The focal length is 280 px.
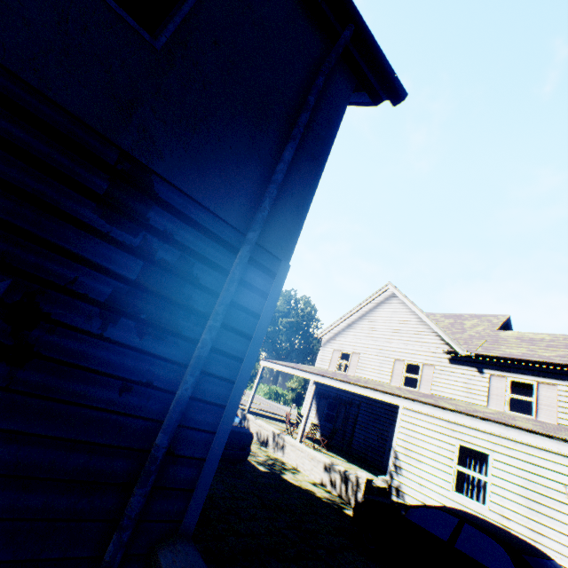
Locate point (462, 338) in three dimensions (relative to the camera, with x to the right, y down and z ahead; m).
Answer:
(10.42, 3.18, 16.55)

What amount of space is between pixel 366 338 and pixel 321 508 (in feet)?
42.4

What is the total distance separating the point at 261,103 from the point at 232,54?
0.52m

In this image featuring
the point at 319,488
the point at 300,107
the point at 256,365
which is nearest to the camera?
the point at 300,107

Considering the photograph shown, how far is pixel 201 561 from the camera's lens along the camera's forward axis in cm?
224

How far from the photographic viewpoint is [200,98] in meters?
2.72

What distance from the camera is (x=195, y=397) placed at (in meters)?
2.53

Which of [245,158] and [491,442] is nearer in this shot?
[245,158]

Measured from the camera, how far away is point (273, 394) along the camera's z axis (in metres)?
68.8

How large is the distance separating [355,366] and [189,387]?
18659mm

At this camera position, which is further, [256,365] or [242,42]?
[256,365]

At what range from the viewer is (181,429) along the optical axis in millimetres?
2436

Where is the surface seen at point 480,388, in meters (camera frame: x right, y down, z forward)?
(9.57, 5.08, 13.83)

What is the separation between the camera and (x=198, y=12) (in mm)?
2758

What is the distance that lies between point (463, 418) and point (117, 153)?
1175 centimetres

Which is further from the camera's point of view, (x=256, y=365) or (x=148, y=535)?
(x=256, y=365)

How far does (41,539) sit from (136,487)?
57 cm

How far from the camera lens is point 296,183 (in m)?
3.44

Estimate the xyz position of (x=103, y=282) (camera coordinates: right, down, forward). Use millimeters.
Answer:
(-1363, -10, 2143)

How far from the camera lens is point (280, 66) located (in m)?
3.39

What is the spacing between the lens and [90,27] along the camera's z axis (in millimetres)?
2186

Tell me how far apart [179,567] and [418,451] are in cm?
1050

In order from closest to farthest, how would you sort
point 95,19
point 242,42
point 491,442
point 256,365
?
point 95,19 → point 242,42 → point 491,442 → point 256,365
